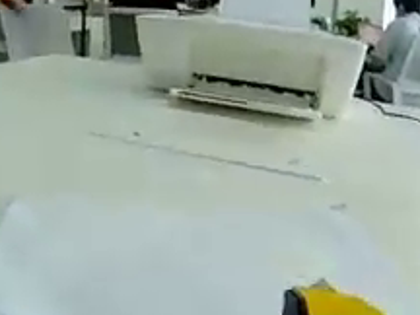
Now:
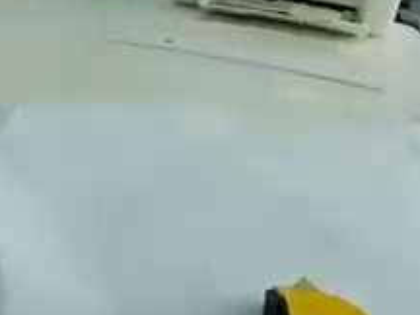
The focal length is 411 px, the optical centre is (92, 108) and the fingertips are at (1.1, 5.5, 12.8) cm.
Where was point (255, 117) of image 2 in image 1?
[208, 211]
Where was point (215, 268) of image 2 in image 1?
out of view
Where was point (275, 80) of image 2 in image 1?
[229, 174]
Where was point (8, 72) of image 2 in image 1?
[8, 163]
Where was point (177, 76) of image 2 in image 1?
[145, 172]
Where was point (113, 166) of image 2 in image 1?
[93, 253]
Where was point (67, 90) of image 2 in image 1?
[56, 184]
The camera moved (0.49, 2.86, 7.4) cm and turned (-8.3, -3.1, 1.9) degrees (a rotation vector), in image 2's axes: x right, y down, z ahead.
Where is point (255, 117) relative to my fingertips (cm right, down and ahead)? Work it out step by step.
Same point in image 1: (208, 211)
Lens distortion: too large to triangulate
Depth ≈ 25.5 cm
Right of the camera ≈ 10.8 cm
Down from the camera ≈ 0.6 cm
From the fingertips = (right, down, depth) − fingertips = (10.8, 0.6, 25.5) − (1.1, 5.5, 12.8) = (9.7, -4.9, 12.7) cm
Between the fingers? no
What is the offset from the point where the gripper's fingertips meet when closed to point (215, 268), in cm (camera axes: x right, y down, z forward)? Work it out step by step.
Same point in image 1: out of view, so can't triangulate
Depth ≈ 13.5 cm
Right of the camera ≈ 4.4 cm
Down from the camera ≈ 5.7 cm
From the fingertips = (right, down, depth) − fingertips = (4.4, 5.7, 13.5) − (1.1, 5.5, 12.8) = (3.3, 0.2, 0.7) cm
Between the fingers? maybe
